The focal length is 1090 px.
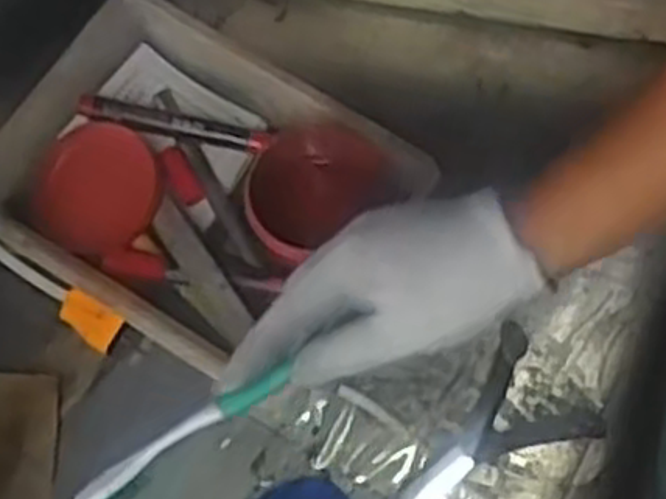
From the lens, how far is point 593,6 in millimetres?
674

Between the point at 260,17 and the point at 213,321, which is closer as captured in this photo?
the point at 213,321

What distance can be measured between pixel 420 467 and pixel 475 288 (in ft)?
0.796

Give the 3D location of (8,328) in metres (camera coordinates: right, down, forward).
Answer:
(-0.198, 0.049, 0.688)

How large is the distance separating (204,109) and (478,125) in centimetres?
17.9

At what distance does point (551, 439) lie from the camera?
2.093 ft

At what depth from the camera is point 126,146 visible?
67.8 centimetres

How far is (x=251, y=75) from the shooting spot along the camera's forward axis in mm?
676

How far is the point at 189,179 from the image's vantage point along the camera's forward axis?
0.692m

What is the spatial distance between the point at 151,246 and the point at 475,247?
29.2 cm

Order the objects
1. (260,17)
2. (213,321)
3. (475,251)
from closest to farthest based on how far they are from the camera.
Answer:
(475,251), (213,321), (260,17)

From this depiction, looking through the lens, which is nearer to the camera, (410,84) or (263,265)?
(263,265)

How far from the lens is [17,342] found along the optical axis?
2.245ft

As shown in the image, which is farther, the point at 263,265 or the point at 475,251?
the point at 263,265

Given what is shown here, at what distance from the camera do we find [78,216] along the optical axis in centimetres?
67.7

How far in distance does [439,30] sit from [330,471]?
0.303m

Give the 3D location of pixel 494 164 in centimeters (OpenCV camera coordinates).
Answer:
(10.7, -5.7, 71.4)

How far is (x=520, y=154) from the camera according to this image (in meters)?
0.708

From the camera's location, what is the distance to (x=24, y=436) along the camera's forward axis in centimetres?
67.1

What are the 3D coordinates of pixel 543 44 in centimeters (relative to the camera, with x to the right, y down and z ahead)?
(14.2, -13.9, 72.4)

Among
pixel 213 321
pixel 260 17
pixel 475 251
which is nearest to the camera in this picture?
pixel 475 251

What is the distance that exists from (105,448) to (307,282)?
10.52 inches

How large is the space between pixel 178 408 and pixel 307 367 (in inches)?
8.28
